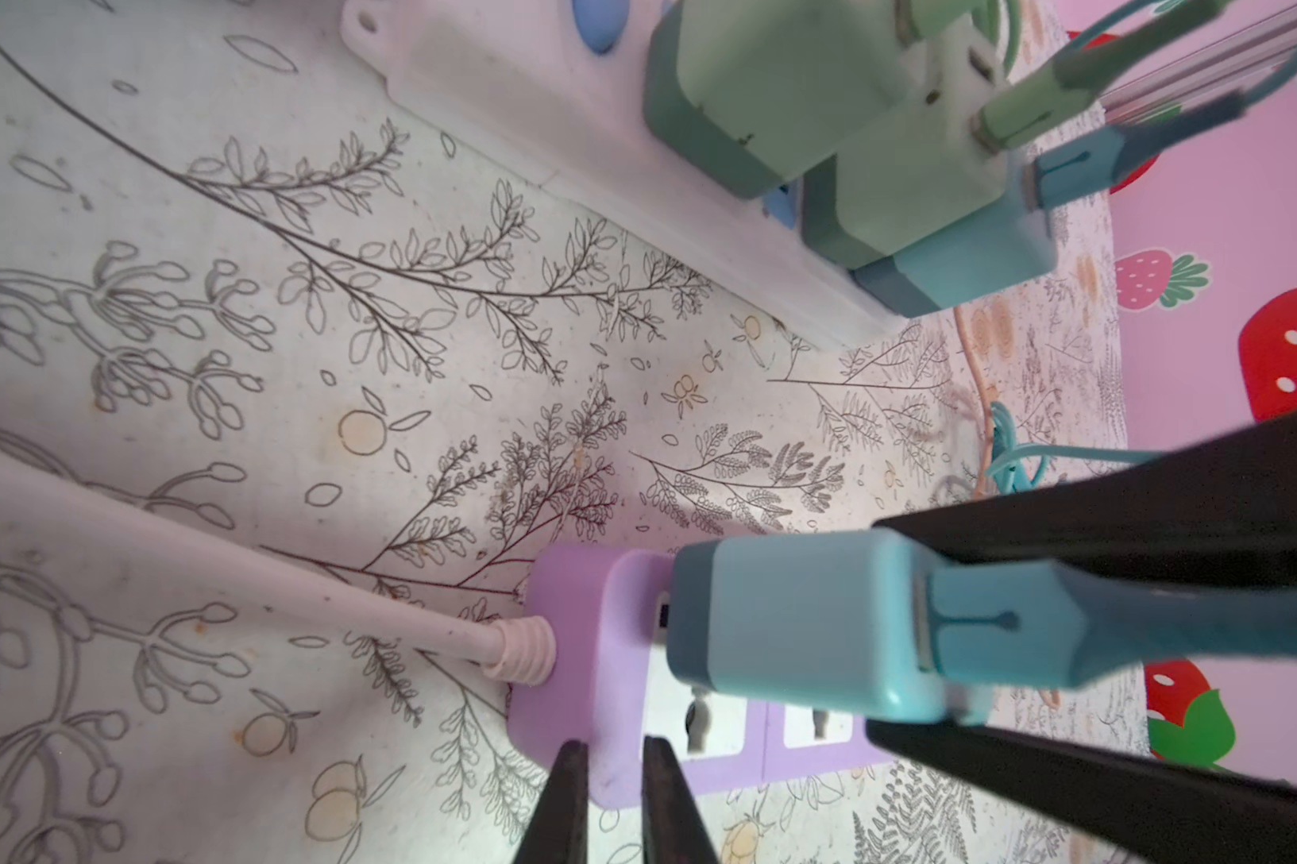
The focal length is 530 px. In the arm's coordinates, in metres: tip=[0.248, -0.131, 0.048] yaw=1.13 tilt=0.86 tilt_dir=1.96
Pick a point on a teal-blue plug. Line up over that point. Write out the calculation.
Teal-blue plug: pixel (802, 622)
Spot straight below the gripper: (623, 757)
Gap right in the image ≈ 0.010 m
Gap up in the image ≈ 0.025 m
Image right, in the arm's axes = (cos(yaw), sin(yaw)) = (cos(1.13), sin(1.13)) = (0.427, 0.904)
Image up, in the arm's axes = (-sin(yaw), cos(yaw)) = (-0.904, 0.427)
Move = gap right × image right + gap up × image up = 0.010 × (0.427, 0.904) + 0.025 × (-0.904, 0.427) = (-0.018, 0.020) m
New position = tip + move = (0.248, -0.131) + (-0.018, 0.020) = (0.230, -0.111) m
Distance to move = √((-0.018)² + 0.020²) = 0.027 m
Lined up before the move (within 0.02 m)? 0.027 ≥ 0.02, so no
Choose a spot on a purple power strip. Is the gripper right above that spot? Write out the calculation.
Purple power strip: pixel (589, 622)
Spot straight below the gripper: (623, 757)
Gap right in the image ≈ -0.004 m
Gap up in the image ≈ 0.022 m
Image right, in the arm's axes = (cos(yaw), sin(yaw)) = (cos(1.13), sin(1.13)) = (0.427, 0.904)
Image up, in the arm's axes = (-sin(yaw), cos(yaw)) = (-0.904, 0.427)
Move = gap right × image right + gap up × image up = -0.004 × (0.427, 0.904) + 0.022 × (-0.904, 0.427) = (-0.022, 0.006) m
New position = tip + move = (0.248, -0.131) + (-0.022, 0.006) = (0.226, -0.125) m
Distance to move = √((-0.022)² + 0.006²) = 0.023 m
Lined up (within 0.02 m)? 0.023 ≥ 0.02, so no
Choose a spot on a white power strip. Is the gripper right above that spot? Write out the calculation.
White power strip: pixel (521, 126)
Spot straight below the gripper: (623, 757)
Gap right in the image ≈ -0.014 m
Gap up in the image ≈ 0.118 m
Image right, in the arm's axes = (cos(yaw), sin(yaw)) = (cos(1.13), sin(1.13)) = (0.427, 0.904)
Image up, in the arm's axes = (-sin(yaw), cos(yaw)) = (-0.904, 0.427)
Move = gap right × image right + gap up × image up = -0.014 × (0.427, 0.904) + 0.118 × (-0.904, 0.427) = (-0.113, 0.038) m
New position = tip + move = (0.248, -0.131) + (-0.113, 0.038) = (0.135, -0.093) m
Distance to move = √((-0.113)² + 0.038²) = 0.119 m
Lined up (within 0.02 m)? 0.119 ≥ 0.02, so no
